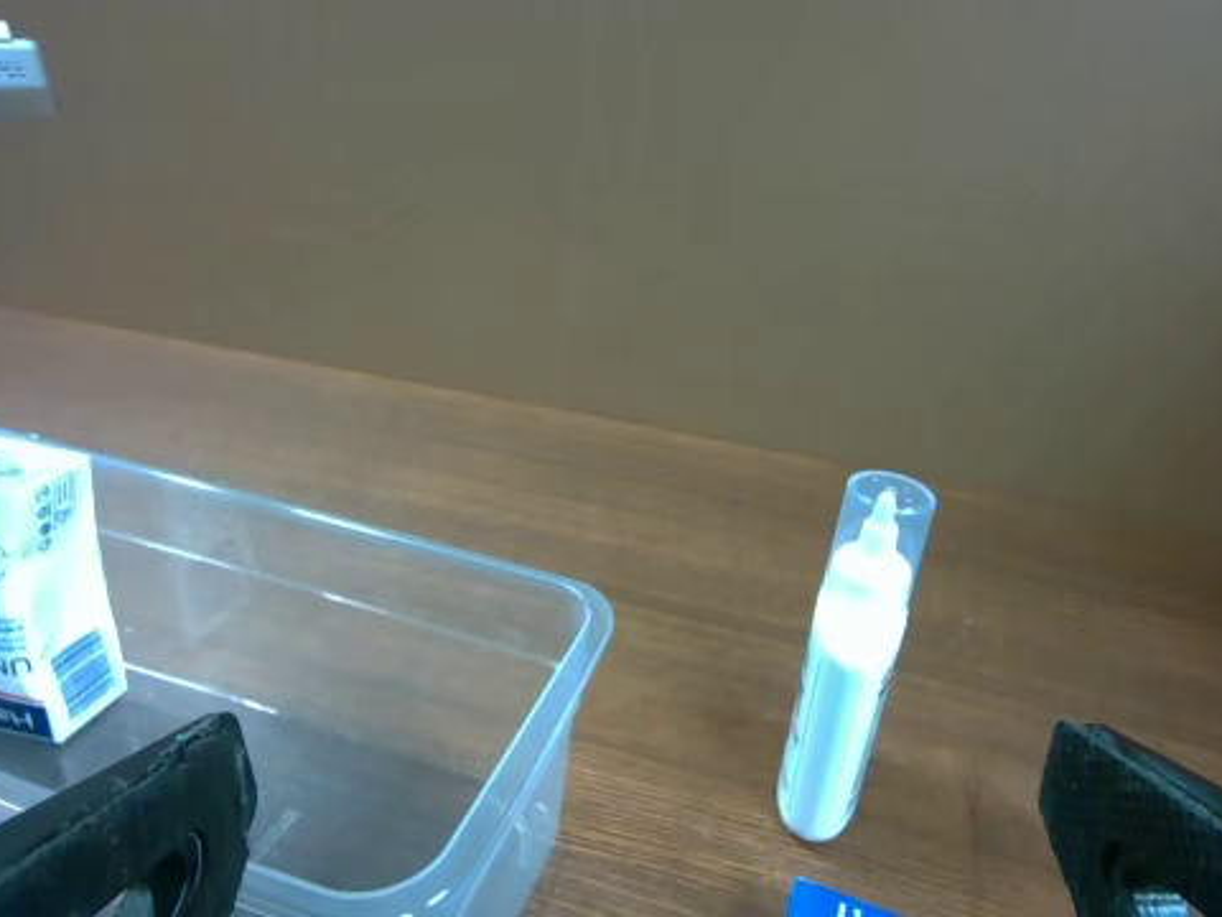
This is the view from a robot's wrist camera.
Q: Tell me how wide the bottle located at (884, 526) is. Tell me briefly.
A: Around 0.027 meters, I'd say.
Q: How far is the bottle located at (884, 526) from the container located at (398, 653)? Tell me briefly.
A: Best guess: 0.178 meters.
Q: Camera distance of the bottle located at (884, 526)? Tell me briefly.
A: That's 0.269 meters.
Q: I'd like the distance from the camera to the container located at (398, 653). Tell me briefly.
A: It's 0.300 meters away.
